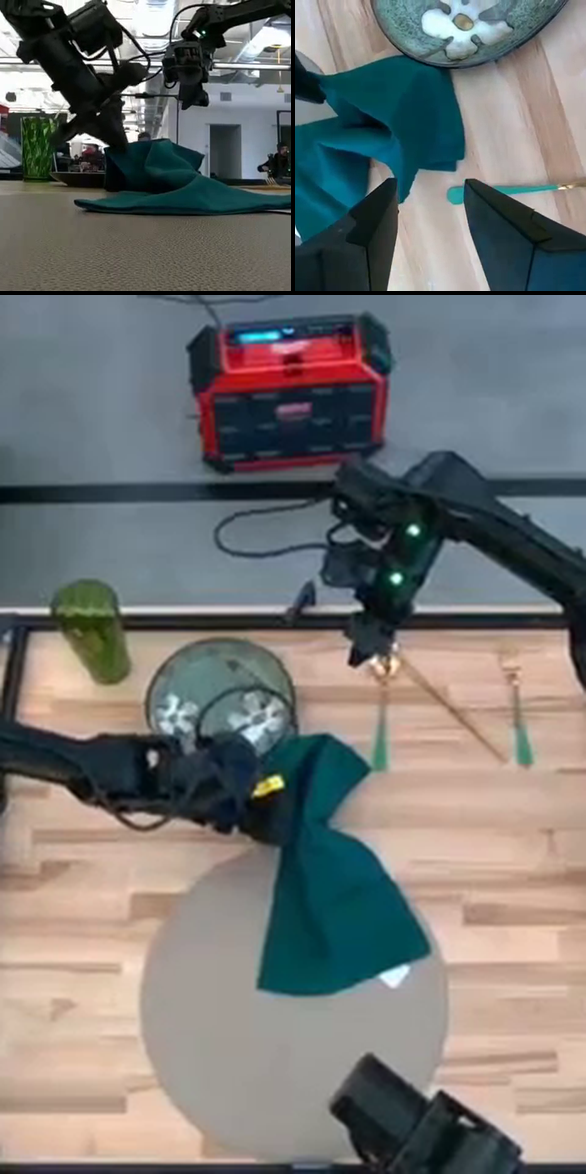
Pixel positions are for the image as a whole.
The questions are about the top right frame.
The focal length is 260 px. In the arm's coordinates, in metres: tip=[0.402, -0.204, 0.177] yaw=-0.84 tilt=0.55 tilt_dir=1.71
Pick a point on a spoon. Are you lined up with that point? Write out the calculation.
Spoon: pixel (572, 186)
Where the gripper would land: (498, 154)
Gap right in the picture ≈ 0.067 m
Gap up in the picture ≈ -0.026 m
Picture right, in the arm's axes = (cos(yaw), sin(yaw)) = (cos(-0.84), sin(-0.84)) = (0.667, -0.745)
Picture up, in the arm's axes = (-sin(yaw), cos(yaw)) = (0.745, 0.667)
Move = gap right × picture right + gap up × picture up = 0.067 × (0.667, -0.745) + (-0.026) × (0.745, 0.667) = (0.025, -0.067) m
Goal = tip + move = (0.402, -0.204) + (0.025, -0.067) = (0.427, -0.271) m
Length of the move = √(0.025² + (-0.067)²) = 0.072 m
Lined up (within 0.02 m)? 0.072 ≥ 0.02, so no
